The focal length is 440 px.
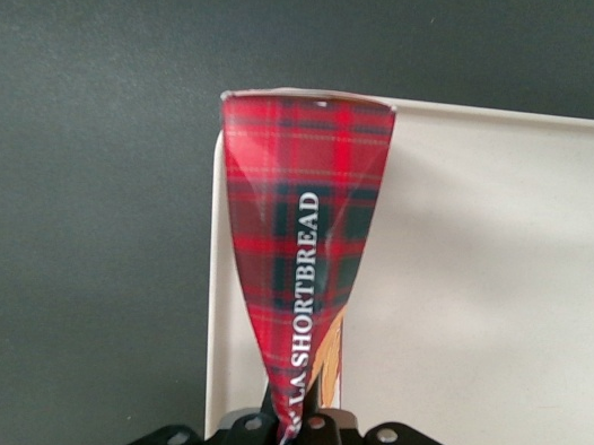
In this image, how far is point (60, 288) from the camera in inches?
9.23

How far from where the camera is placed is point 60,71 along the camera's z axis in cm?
21.9

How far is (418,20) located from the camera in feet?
0.704

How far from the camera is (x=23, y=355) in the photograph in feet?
0.788

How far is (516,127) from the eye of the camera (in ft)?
0.723

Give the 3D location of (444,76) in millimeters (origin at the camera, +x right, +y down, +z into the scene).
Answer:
(74, -73, 218)

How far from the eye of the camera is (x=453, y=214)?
8.92 inches

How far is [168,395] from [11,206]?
128 mm

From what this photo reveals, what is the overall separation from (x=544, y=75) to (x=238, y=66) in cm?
15.3

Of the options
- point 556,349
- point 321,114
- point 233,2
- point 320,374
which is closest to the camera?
point 321,114

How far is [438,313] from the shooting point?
23.4 cm

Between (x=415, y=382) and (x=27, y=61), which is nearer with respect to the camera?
(x=27, y=61)

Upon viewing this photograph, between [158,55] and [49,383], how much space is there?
0.601ft

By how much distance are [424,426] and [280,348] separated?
177mm

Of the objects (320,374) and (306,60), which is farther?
(306,60)

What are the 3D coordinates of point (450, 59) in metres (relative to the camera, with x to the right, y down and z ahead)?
(0.076, -0.081, 0.217)

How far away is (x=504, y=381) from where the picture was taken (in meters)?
0.239

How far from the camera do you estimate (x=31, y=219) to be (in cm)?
22.9

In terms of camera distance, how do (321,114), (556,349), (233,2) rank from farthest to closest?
(556,349)
(233,2)
(321,114)

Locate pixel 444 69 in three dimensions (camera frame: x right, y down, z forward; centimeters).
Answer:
(7.4, -7.6, 21.8)

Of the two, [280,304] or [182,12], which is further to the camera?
[182,12]

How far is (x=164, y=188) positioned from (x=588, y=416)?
0.273 meters

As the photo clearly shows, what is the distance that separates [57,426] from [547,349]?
28.0 cm
